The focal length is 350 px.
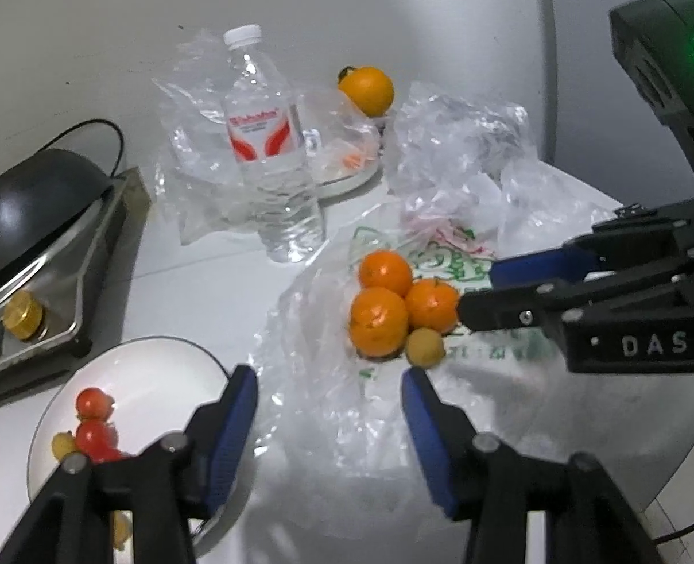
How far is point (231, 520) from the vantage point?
0.512 ft

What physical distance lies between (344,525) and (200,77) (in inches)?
18.90

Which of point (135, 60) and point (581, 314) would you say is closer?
point (581, 314)

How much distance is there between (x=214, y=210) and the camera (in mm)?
404

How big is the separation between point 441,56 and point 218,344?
27.60 inches

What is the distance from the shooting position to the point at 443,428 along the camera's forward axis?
0.256 ft

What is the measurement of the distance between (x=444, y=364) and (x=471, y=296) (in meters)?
0.090

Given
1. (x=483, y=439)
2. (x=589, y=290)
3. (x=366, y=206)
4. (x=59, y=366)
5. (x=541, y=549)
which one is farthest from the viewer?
(x=366, y=206)

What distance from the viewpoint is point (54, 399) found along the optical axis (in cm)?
19.2

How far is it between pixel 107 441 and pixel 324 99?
1.365 feet

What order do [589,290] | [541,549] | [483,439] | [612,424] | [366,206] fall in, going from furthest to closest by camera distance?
1. [366,206]
2. [612,424]
3. [541,549]
4. [589,290]
5. [483,439]

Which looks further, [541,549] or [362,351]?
[362,351]

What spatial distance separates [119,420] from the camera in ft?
0.671

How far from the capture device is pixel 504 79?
27.01 inches

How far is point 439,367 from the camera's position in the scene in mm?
225

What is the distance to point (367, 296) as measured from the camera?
0.226m

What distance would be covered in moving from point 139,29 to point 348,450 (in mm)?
668

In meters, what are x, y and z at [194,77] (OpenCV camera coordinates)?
(-0.188, -0.261, 0.361)

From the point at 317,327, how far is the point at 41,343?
231 mm

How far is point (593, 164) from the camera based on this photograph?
20.29 inches

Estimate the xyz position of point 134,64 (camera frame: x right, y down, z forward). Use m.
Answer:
(-0.358, -0.378, 0.436)

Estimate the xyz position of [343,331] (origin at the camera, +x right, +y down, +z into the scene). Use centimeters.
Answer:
(-0.2, 3.6, 25.6)
